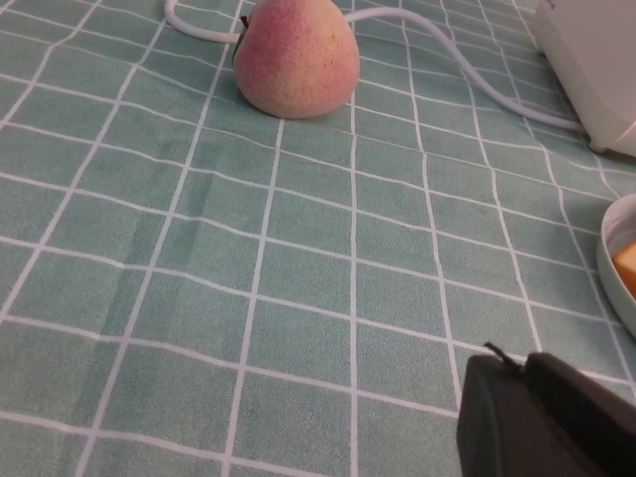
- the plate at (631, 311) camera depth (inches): 12.3
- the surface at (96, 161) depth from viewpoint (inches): 11.4
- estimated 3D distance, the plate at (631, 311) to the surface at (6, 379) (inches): 11.3
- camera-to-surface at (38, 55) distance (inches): 13.4
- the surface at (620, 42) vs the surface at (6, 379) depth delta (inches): 10.0
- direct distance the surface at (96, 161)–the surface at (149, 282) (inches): 3.2
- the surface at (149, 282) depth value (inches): 9.7
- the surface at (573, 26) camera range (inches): 20.5
